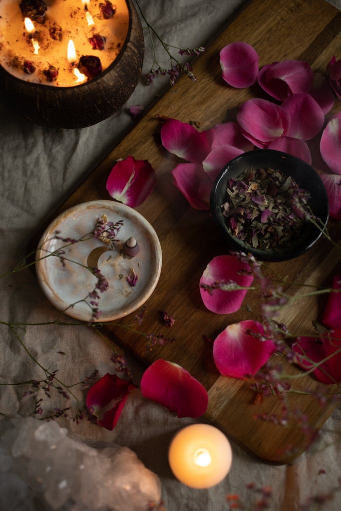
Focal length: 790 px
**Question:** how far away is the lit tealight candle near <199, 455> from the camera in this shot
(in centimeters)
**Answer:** about 48.6 centimeters

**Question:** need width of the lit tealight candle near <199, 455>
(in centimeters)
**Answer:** about 4.0 centimeters

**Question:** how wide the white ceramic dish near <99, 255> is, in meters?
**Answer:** about 0.082 meters

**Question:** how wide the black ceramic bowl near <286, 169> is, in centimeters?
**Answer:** about 7.4 centimeters

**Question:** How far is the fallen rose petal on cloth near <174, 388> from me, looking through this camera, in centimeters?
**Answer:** about 50.3 centimeters

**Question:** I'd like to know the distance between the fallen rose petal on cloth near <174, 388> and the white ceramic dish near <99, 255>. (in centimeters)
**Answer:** about 10.0 centimeters

